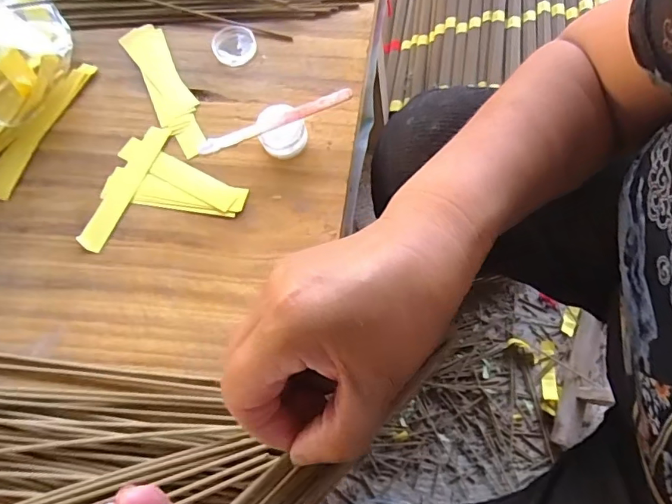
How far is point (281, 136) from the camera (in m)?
0.361
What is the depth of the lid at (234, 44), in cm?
43.0
